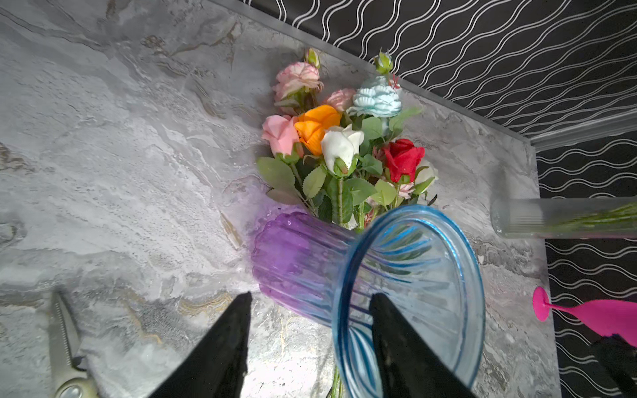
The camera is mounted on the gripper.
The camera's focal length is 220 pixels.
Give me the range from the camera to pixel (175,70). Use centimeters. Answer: 28.0 cm
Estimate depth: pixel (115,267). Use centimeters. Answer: 23.2 cm
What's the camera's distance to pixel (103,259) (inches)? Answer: 9.0 in
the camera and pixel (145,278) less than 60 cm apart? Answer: Yes
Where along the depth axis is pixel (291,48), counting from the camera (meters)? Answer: 0.354 m
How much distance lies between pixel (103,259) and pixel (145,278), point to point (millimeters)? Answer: 42 mm
